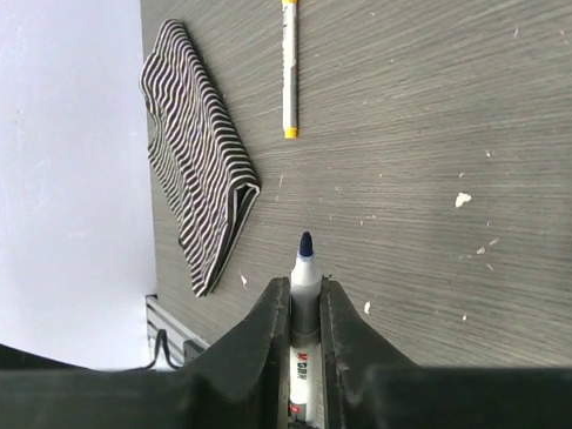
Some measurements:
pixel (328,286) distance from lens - 5.2 in
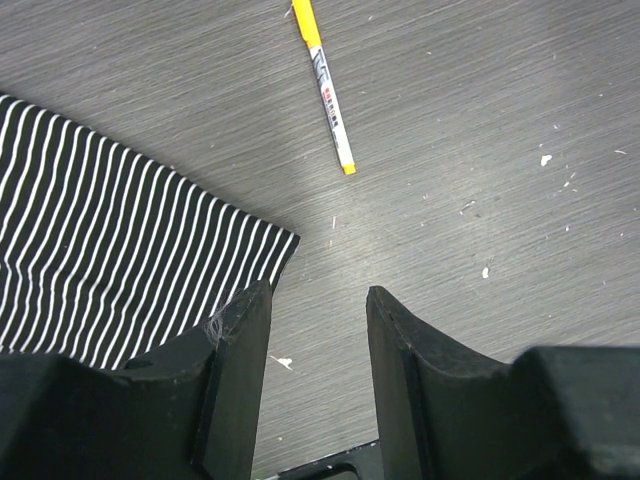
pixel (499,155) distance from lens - 12.7 in
